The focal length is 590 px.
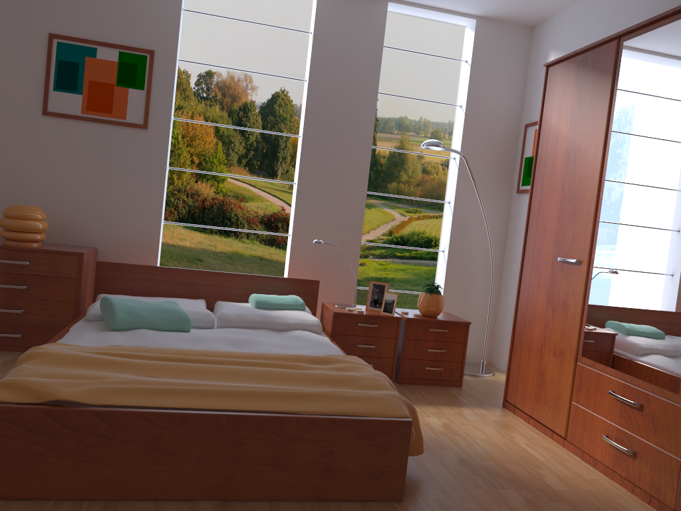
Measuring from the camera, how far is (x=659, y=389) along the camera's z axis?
2.32 m

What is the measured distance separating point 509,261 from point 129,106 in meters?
2.92

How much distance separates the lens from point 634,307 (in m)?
2.48

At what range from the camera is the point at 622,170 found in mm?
2642

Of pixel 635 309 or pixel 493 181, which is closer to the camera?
pixel 635 309

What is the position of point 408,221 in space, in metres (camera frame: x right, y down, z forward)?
(0.72, -0.37, 6.30)

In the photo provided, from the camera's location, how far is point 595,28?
146 inches

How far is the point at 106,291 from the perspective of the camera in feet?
12.2

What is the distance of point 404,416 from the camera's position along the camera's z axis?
2123mm

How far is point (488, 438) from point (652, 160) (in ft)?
4.85

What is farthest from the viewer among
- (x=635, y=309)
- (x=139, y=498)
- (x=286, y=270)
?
(x=286, y=270)

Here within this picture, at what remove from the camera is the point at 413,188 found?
6275 mm

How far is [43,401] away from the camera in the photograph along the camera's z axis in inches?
73.3

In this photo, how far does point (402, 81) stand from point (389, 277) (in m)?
2.08

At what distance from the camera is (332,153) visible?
13.8 feet

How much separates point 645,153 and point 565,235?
0.63 meters

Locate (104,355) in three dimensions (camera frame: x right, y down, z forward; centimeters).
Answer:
(-95, 40, 237)

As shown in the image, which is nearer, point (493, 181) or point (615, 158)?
point (615, 158)

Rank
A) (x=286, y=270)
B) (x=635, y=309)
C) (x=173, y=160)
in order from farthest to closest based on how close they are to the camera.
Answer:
(x=173, y=160), (x=286, y=270), (x=635, y=309)

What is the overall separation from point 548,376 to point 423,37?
4.29m

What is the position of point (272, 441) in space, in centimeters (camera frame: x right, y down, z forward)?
(-23, 63, 199)

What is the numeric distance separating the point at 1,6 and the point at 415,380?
349 cm
